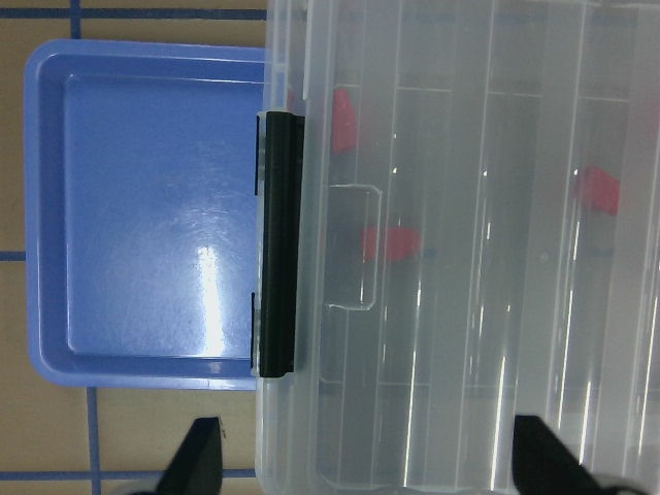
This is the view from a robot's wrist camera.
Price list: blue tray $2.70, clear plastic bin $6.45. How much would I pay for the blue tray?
$2.70
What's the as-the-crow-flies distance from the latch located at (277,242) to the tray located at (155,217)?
8.8 inches
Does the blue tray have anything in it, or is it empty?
The visible part of the blue tray is empty.
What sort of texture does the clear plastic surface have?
It has long parallel ridges running up and down the photo.
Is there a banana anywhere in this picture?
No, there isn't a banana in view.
